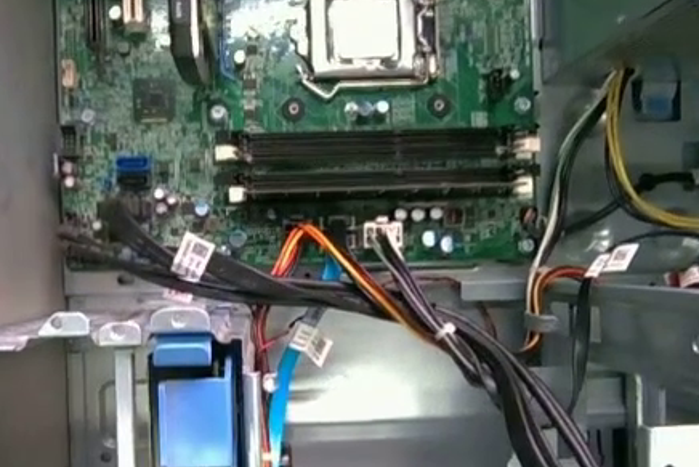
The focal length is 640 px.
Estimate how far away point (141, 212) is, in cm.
30.0
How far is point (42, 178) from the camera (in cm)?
30.1
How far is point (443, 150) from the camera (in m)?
0.320
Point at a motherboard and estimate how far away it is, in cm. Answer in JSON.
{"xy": [289, 52], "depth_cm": 32.4}
